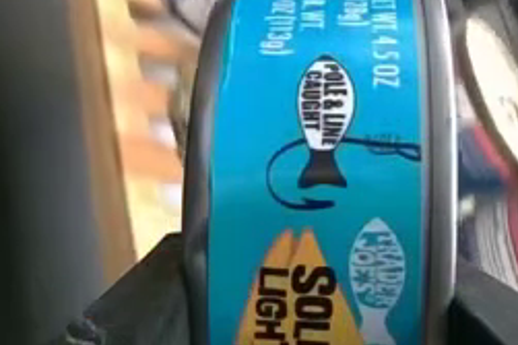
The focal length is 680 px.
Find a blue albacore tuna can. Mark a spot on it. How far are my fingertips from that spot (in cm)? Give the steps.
Where the fingertips would meet: pixel (308, 274), depth ≈ 10.9 cm
Blue albacore tuna can: pixel (318, 162), depth ≈ 8.5 cm
Ahead = object depth - fingertip depth = 8.5 - 10.9 = -2.4 cm
Right of the fingertips ≈ -0.1 cm
Down from the fingertips ≈ -1.8 cm
Distance = √(ahead² + right² + down²) = √((-2.4)² + (-0.1)² + (-1.8)²) = 3.0 cm
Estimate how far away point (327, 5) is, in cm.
9.6
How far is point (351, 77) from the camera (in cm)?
8.8
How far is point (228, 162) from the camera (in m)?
0.09
